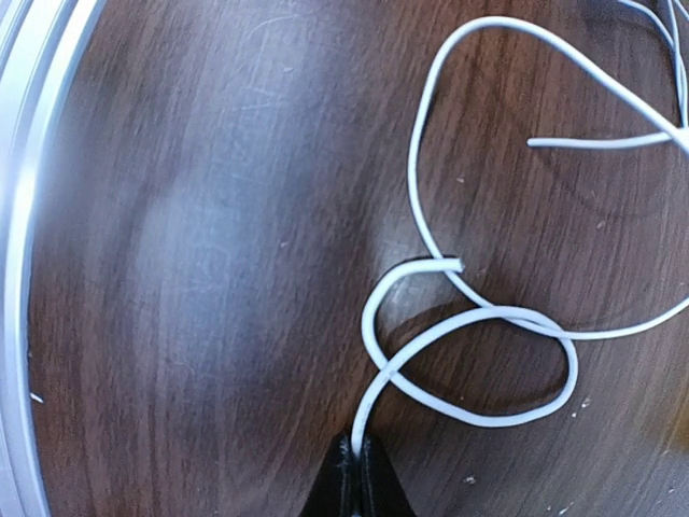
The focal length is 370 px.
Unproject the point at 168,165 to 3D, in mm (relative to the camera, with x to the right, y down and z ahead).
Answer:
(-48, -24, 86)

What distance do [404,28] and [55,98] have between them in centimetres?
10.9

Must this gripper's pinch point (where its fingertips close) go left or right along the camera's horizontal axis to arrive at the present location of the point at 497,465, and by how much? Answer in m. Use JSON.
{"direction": "right", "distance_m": 0.044}

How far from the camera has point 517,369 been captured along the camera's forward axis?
0.301ft

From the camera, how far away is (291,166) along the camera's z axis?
3.41 inches

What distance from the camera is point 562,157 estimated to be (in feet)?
0.285

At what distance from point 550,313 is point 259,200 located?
0.083 m

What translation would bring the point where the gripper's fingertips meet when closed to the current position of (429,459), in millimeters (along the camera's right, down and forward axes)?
(21, 5, 2)

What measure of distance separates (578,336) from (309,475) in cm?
8.9

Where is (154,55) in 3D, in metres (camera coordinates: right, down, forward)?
(-0.056, -0.057, 0.083)

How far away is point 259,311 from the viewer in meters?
0.089

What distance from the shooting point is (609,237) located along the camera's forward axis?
8.9cm

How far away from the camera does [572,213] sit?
8.8 cm

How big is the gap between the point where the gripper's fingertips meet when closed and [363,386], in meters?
0.021

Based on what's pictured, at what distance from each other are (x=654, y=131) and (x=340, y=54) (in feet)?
0.338

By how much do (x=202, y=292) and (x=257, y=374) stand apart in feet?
0.084

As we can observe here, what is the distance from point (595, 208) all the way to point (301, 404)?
9.9 centimetres

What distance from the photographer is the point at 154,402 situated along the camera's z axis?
0.092m

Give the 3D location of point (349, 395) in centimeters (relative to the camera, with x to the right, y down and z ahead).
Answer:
(0.0, 3.7, 9.2)

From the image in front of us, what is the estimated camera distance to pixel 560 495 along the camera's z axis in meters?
0.097

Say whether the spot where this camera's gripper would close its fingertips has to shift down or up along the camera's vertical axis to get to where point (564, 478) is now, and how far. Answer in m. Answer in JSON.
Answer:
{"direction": "down", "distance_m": 0.023}

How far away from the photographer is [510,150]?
0.087m
